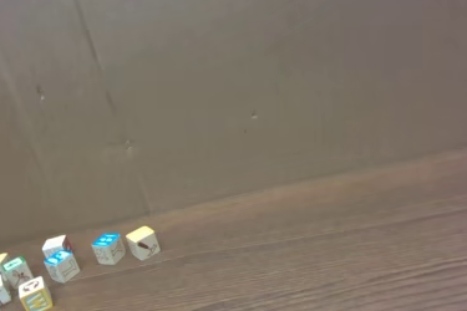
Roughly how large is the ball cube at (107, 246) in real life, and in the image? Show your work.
Real size ≈ 4.3 cm
Endpoints: (103, 233), (114, 264)
Size in pixels = √((114 − 103)² + (264 − 233)²) = 33 px
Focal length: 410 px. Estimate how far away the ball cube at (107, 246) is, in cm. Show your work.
Distance = focal length × real size / size in pixels = 410 × 4.3 / 33 = 53.4 cm
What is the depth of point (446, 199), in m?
0.456
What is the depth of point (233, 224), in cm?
54.5
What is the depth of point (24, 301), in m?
0.472
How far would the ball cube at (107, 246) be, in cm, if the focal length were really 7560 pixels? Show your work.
Distance = focal length × real size / size in pixels = 7560 × 4.3 / 33 = 985.1 cm
